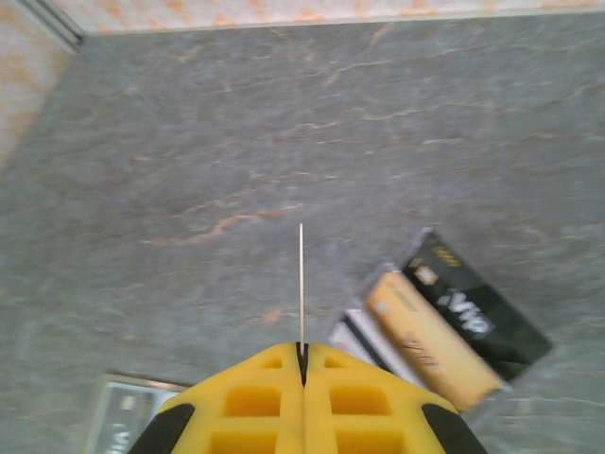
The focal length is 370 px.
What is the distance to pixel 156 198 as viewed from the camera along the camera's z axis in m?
0.430

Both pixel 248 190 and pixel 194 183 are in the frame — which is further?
pixel 194 183

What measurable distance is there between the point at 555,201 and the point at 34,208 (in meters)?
0.610

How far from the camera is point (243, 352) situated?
320 millimetres

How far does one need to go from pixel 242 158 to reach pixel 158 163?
0.121 metres

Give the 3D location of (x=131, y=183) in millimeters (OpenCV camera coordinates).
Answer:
(-216, -51, 456)

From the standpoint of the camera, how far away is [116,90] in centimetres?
55.0

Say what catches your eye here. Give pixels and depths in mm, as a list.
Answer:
- card (430, 339): 223 mm

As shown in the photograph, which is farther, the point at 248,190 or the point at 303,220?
the point at 248,190

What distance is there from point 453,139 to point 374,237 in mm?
113

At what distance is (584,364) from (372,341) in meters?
0.136

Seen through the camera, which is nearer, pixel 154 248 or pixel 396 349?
pixel 396 349

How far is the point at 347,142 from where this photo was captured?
36.6 centimetres

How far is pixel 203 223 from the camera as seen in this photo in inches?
15.36

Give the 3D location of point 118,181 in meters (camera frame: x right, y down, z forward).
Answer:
(-0.238, -0.054, 0.467)

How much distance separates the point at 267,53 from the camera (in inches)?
18.12

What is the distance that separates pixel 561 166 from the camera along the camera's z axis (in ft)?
0.940

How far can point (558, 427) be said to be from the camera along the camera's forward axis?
228mm
